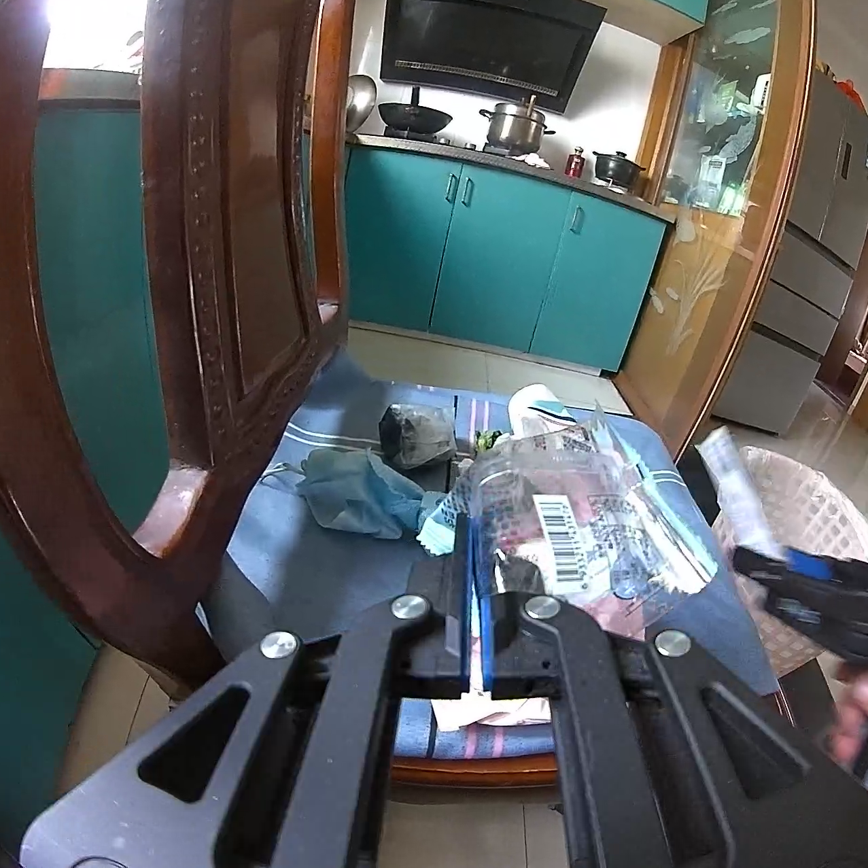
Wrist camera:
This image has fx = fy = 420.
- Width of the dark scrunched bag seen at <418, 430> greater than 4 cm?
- Yes
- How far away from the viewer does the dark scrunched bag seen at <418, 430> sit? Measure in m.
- 0.351 m
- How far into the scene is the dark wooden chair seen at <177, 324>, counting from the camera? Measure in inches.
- 6.3 in
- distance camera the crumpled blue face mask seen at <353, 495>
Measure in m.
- 0.273 m
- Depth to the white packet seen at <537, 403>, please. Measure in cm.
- 42.2 cm
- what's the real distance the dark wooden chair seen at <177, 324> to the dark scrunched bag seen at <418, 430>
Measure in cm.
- 22.0 cm
